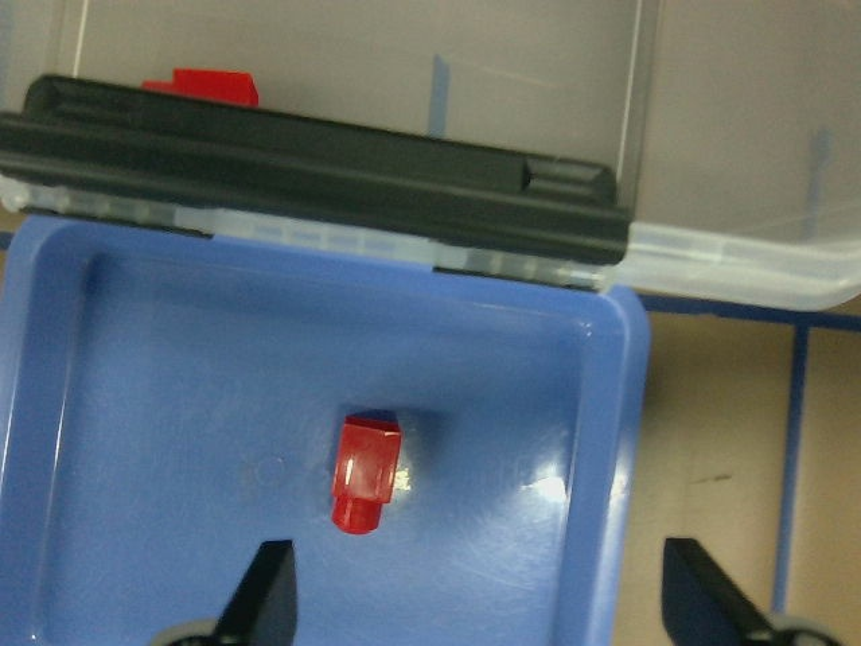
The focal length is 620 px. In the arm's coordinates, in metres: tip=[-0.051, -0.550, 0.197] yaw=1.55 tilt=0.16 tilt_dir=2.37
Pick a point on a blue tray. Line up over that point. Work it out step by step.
Blue tray: at (183, 376)
Spot straight below the gripper: (419, 430)
Error right in the image ≈ -0.128 m
Error up in the image ≈ 0.033 m
Image right, in the arm's axes = (cos(yaw), sin(yaw)) = (cos(1.55), sin(1.55)) = (0.021, 1.000)
Image up, in the arm's axes = (-sin(yaw), cos(yaw)) = (-1.000, 0.021)
Move = error right * image right + error up * image up = -0.128 * (0.021, 1.000) + 0.033 * (-1.000, 0.021) = (-0.036, -0.127) m
New position = tip + move = (-0.051, -0.550) + (-0.036, -0.127) = (-0.087, -0.677) m
Length of the move = sqrt((-0.036)^2 + (-0.127)^2) = 0.132 m
Lined up before moving (within 0.02 m)? 0.132 >= 0.02, so no
